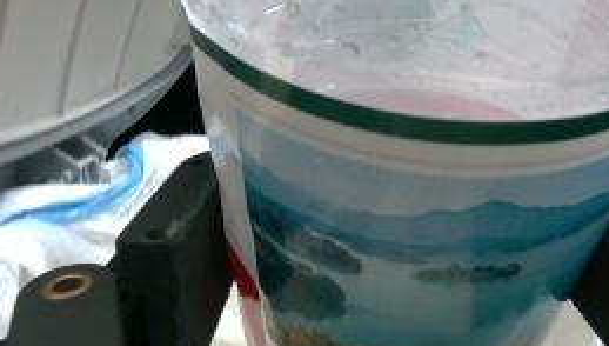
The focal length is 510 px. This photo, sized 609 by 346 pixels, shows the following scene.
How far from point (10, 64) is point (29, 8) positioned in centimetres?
1.8

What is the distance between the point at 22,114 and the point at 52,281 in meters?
0.127

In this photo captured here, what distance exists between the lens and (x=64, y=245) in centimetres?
17.7

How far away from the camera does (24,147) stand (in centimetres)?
17.6

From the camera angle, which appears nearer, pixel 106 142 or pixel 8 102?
pixel 8 102

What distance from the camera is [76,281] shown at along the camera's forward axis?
69 millimetres

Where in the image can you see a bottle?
(426, 241)

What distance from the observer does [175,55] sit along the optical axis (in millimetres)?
255

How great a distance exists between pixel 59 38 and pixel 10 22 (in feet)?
0.074

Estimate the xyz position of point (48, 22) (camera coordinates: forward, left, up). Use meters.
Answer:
(0.167, 0.081, 0.048)

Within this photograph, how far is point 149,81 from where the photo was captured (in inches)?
9.48

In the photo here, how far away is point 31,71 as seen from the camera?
0.557 ft

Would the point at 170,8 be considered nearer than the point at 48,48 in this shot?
No

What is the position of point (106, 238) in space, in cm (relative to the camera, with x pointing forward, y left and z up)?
(18.8, 6.9, -2.3)

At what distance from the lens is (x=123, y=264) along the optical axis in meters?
0.071

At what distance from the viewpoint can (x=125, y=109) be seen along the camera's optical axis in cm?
22.5

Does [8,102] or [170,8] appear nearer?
[8,102]

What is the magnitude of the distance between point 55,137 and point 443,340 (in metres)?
0.168
